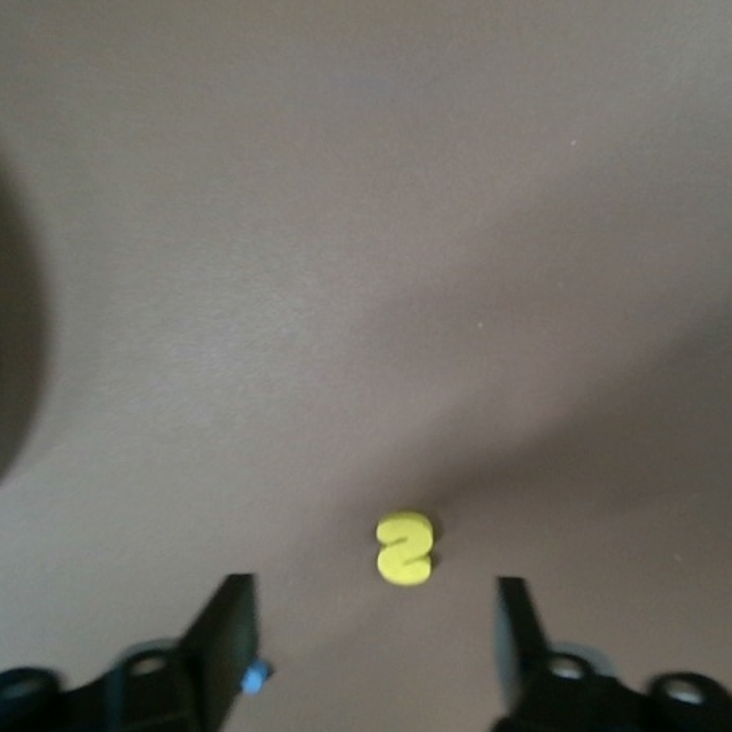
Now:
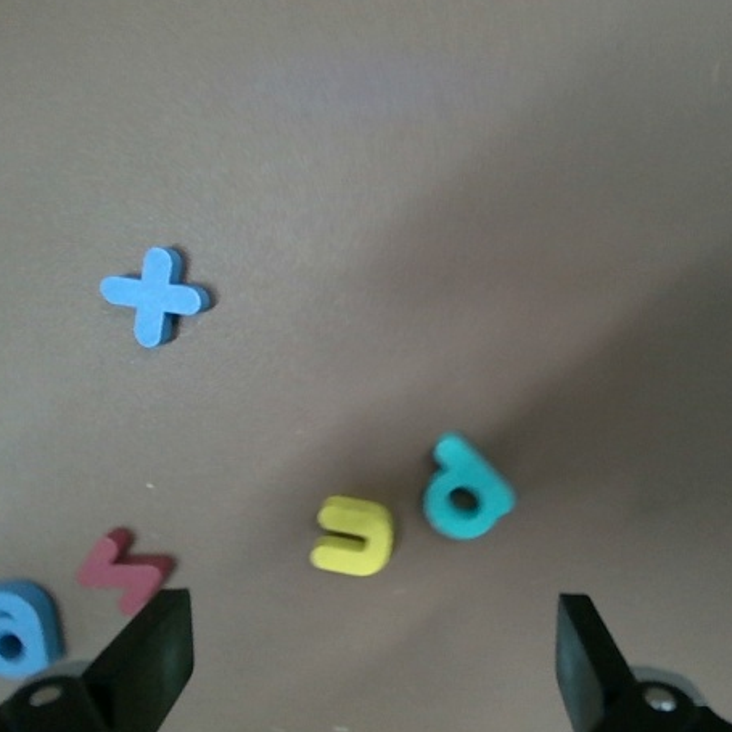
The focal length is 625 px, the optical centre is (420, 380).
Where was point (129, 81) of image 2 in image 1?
[226, 507]
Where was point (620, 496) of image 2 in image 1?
out of view
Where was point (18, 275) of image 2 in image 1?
[122, 631]
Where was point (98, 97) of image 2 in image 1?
[202, 515]
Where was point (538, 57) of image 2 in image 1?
[542, 527]
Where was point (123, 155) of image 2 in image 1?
[215, 557]
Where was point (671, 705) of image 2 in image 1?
on the gripper
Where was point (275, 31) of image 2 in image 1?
[342, 487]
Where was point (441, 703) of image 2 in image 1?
out of view
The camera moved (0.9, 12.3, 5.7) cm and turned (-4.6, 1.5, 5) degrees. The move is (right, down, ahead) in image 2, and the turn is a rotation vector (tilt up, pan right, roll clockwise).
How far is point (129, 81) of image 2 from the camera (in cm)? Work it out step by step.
In image 1: (226, 507)
Lens distortion: small
Corrected for the turn = (226, 507) rotated by (4.6, -1.5, -5) degrees = (220, 473)
Parallax in y = 473 - 81 = 392 px
Pixels from centre = 473 - 380 = 93 px
Depth = (focal length · move down - pixels from centre · move ahead) / parallax = (625 · 12.3 - 93 · 5.7) / 392 = (7687.5 - 530.1) / 392 = 7157.4 / 392 = 18.3 cm
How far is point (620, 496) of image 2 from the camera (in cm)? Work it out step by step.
In image 1: out of view, so can't triangulate
Depth by eye ≈ 20.2 cm
